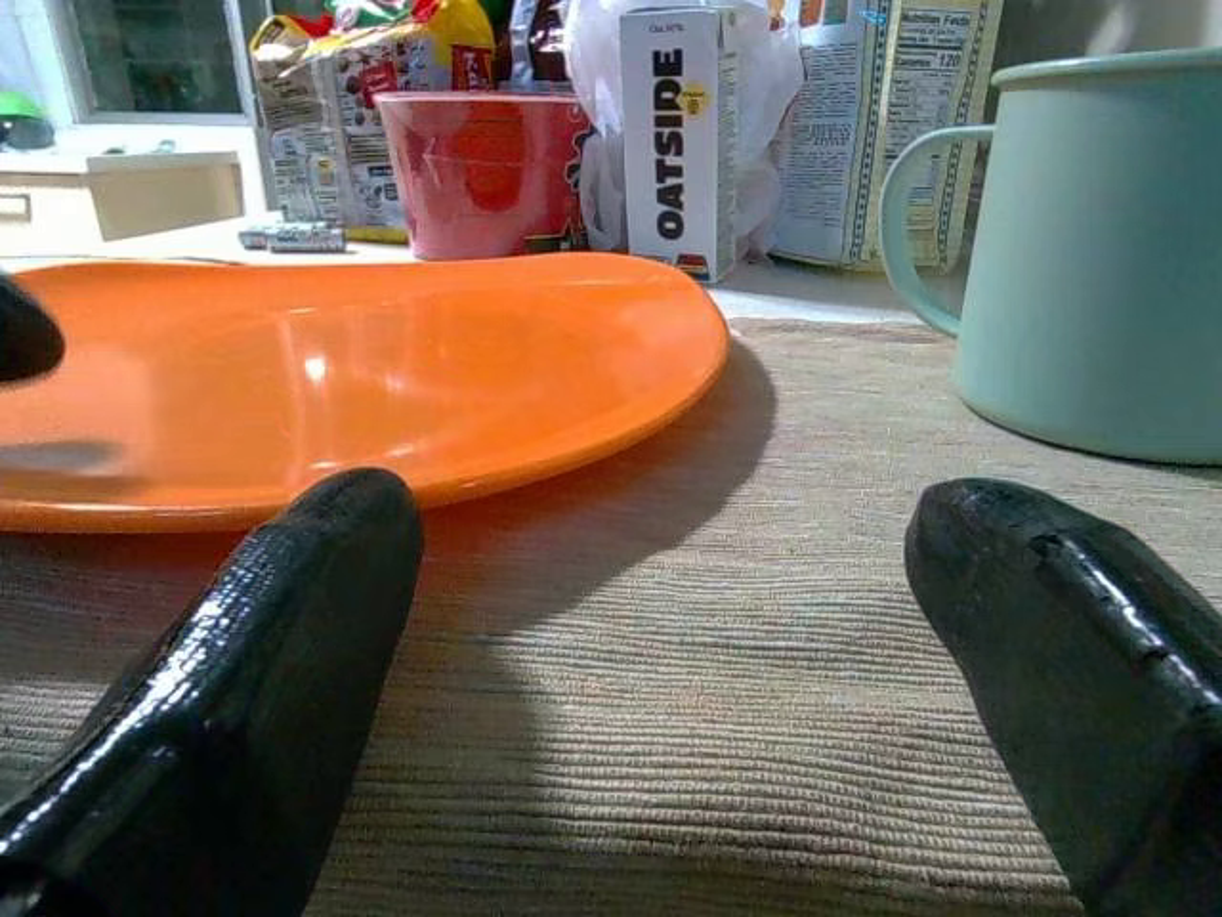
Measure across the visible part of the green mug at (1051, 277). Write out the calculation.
Actual size ~ 8.1 cm
Edges: (1051, 62), (1051, 440)
Size in the image = 440 - 62 = 378 px
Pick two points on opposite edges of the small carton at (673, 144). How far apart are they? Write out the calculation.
Actual size ~ 5.0 cm
Edges: (625, 144), (736, 144)
Size in the image = 736 - 625 = 111 px
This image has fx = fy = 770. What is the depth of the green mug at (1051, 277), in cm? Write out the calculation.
Depth = focal length * actual size / size in the image = 770 * 8.1 / 378 = 16.5 cm
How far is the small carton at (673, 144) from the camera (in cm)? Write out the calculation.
Depth = focal length * actual size / size in the image = 770 * 5.0 / 111 = 34.7 cm
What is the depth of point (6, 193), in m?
1.55
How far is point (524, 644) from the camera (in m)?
0.11
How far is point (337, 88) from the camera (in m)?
0.47
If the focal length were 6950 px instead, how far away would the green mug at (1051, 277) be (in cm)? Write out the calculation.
Depth = focal length * actual size / size in the image = 6950 * 8.1 / 378 = 148.9 cm
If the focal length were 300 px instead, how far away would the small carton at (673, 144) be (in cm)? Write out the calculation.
Depth = focal length * actual size / size in the image = 300 * 5.0 / 111 = 13.5 cm
